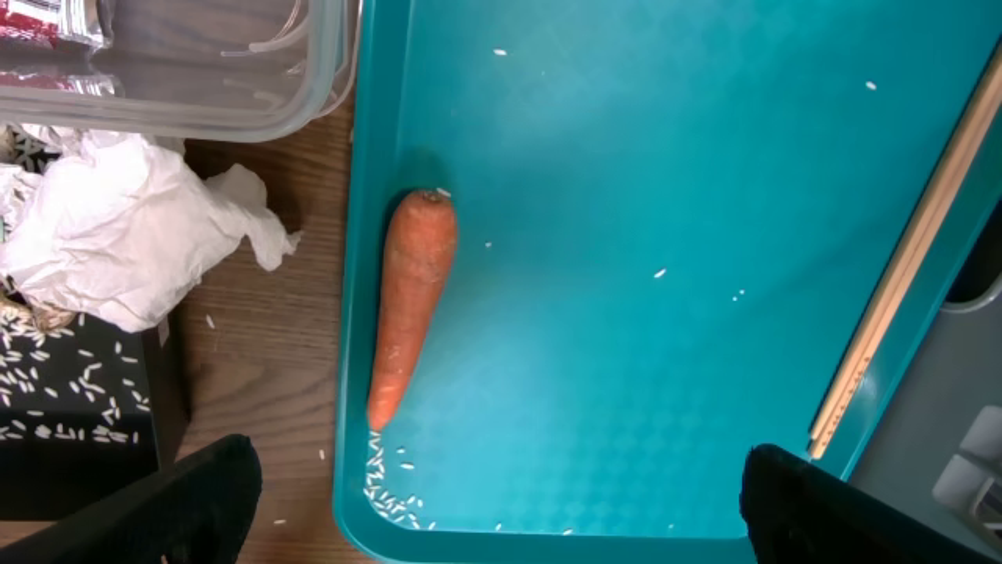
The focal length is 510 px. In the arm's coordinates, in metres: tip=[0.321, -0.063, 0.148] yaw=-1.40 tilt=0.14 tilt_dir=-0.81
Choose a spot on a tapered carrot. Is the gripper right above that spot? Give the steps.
Tapered carrot: pixel (423, 235)
Spot straight below the gripper: (462, 234)
Gap right in the image ≈ -0.017 m
Gap up in the image ≈ 0.008 m
Image right, in the arm's axes = (cos(yaw), sin(yaw)) = (cos(-1.40), sin(-1.40)) = (0.170, -0.985)
Image up, in the arm's axes = (-sin(yaw), cos(yaw)) = (0.985, 0.170)
Move = gap right × image right + gap up × image up = -0.017 × (0.170, -0.985) + 0.008 × (0.985, 0.170) = (0.005, 0.018) m
New position = tip + move = (0.321, -0.063) + (0.005, 0.018) = (0.326, -0.045) m
Distance to move = √(0.005² + 0.018²) = 0.019 m
Lined up (within 0.02 m)? 0.019 < 0.02, so yes
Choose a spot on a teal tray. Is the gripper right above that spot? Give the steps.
Teal tray: pixel (680, 149)
Spot straight below the gripper: (462, 234)
Gap right in the image ≈ 0.099 m
Gap up in the image ≈ 0.039 m
Image right, in the arm's axes = (cos(yaw), sin(yaw)) = (cos(-1.40), sin(-1.40)) = (0.170, -0.985)
Image up, in the arm's axes = (-sin(yaw), cos(yaw)) = (0.985, 0.170)
Move = gap right × image right + gap up × image up = 0.099 × (0.170, -0.985) + 0.039 × (0.985, 0.170) = (0.055, -0.091) m
New position = tip + move = (0.321, -0.063) + (0.055, -0.091) = (0.376, -0.154) m
Distance to move = √(0.055² + (-0.091)²) = 0.106 m
Lined up (within 0.02 m)? 0.106 ≥ 0.02, so no
